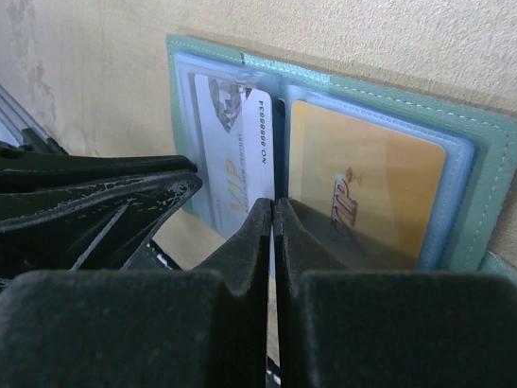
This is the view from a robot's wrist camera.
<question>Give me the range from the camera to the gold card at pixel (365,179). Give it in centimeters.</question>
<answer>12.1 cm</answer>
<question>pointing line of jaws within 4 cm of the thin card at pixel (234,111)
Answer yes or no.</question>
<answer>yes</answer>
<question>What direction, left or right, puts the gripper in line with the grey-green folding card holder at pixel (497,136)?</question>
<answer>right</answer>
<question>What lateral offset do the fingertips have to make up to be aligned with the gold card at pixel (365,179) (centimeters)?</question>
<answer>right by 3.0 cm</answer>
